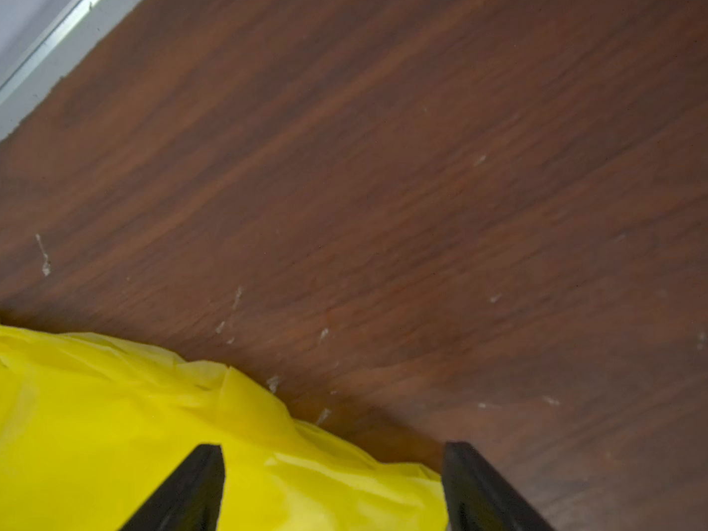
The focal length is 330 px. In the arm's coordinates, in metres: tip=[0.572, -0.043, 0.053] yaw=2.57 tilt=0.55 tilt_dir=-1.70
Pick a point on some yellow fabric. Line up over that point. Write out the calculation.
Yellow fabric: pixel (79, 415)
Spot straight below the gripper: (348, 422)
Offset right in the image ≈ -0.117 m
Offset up in the image ≈ -0.006 m (measured in the arm's xy plane; from this camera angle, the point appears above the landing spot)
Image right, in the arm's axes = (cos(yaw), sin(yaw)) = (cos(2.57), sin(2.57)) = (-0.841, 0.541)
Image up, in the arm's axes = (-sin(yaw), cos(yaw)) = (-0.541, -0.841)
Move = offset right × image right + offset up × image up = -0.117 × (-0.841, 0.541) + (-0.006) × (-0.541, -0.841) = (0.102, -0.058) m
New position = tip + move = (0.572, -0.043) + (0.102, -0.058) = (0.674, -0.101) m
Length of the move = √(0.102² + (-0.058)²) = 0.117 m
Lined up already (within 0.02 m)? 0.117 ≥ 0.02, so no
